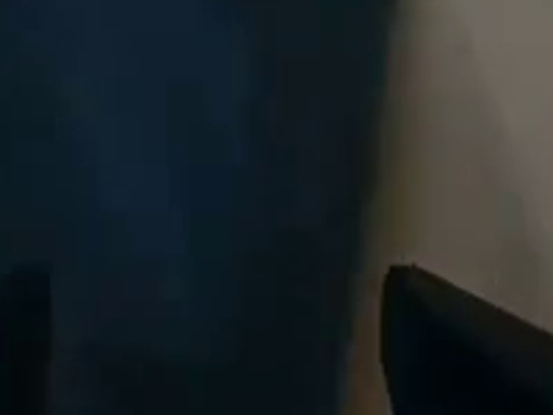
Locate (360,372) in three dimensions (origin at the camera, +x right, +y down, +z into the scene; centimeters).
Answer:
(1.6, 3.2, 18.3)

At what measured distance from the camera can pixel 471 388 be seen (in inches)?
3.43

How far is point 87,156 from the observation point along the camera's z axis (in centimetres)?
18.4

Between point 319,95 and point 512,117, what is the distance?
39mm

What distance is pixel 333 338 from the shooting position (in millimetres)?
177

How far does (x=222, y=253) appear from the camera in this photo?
0.582ft

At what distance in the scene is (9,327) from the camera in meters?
0.083

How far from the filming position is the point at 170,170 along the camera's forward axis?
0.181m

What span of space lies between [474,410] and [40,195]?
120mm

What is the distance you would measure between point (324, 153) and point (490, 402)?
101 millimetres

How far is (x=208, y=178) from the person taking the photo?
179mm

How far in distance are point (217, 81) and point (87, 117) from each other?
2.9cm

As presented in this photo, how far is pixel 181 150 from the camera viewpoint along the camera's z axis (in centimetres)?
18.1

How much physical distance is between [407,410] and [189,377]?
0.080 m

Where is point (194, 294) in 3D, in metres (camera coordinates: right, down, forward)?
(-0.017, 0.017, 0.177)

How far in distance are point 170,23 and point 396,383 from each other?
4.15 inches

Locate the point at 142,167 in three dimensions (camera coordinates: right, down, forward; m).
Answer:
(-0.028, -0.008, 0.182)

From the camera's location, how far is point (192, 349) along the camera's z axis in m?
0.176
